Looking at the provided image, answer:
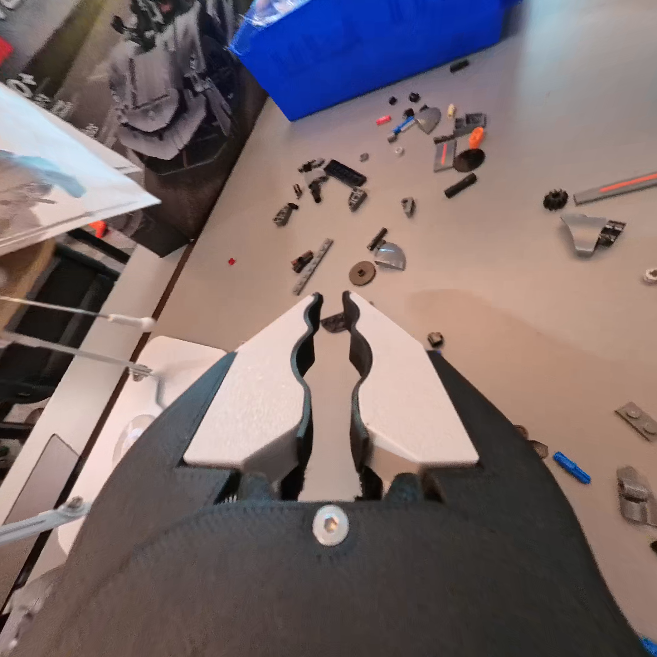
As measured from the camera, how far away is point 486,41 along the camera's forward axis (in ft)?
0.897

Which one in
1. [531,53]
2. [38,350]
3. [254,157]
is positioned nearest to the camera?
[531,53]

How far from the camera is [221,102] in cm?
41.9

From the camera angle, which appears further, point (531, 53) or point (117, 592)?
point (531, 53)

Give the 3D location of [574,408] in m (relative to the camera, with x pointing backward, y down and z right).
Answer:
(-0.150, 0.042, 0.130)

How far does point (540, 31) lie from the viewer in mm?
256

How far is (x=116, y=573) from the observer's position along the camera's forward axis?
4.5cm

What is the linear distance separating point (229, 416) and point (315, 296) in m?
0.072

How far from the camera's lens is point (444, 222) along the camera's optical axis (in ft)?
0.755

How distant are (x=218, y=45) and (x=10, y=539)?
59.1cm

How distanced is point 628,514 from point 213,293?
36.8cm

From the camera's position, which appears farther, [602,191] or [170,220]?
[170,220]

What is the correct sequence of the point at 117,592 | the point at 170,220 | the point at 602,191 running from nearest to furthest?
the point at 117,592 → the point at 602,191 → the point at 170,220

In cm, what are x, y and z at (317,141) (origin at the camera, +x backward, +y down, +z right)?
(-36.2, -23.7, -1.4)

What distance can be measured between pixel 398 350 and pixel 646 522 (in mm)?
139

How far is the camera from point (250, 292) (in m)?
0.313

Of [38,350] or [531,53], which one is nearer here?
[531,53]

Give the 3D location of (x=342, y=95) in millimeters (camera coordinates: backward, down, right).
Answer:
(-358, -293, 18)

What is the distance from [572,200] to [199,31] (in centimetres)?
49.2

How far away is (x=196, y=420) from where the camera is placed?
7.3 centimetres

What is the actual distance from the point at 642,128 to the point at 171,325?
45.6 cm

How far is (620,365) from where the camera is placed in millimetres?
147

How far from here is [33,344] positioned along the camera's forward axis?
0.665 ft
